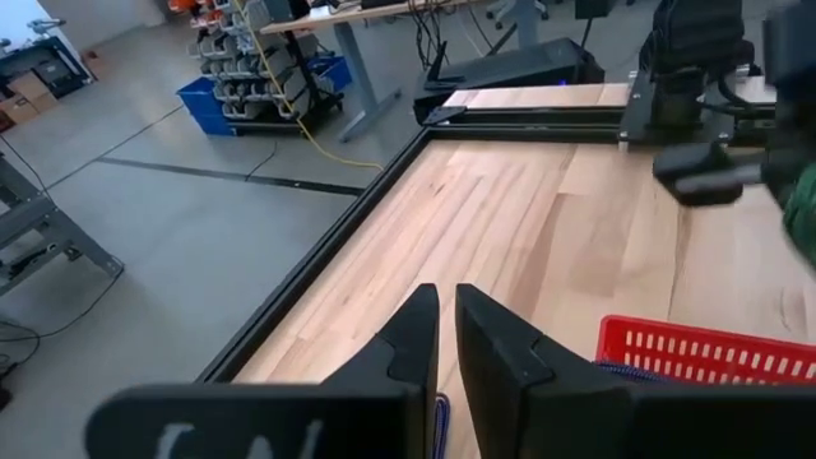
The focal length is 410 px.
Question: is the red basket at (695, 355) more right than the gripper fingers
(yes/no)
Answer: yes

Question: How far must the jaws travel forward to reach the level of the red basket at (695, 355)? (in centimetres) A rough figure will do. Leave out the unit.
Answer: 15

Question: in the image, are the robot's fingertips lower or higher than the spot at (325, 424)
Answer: higher

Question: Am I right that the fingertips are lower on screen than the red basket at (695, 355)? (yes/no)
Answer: no

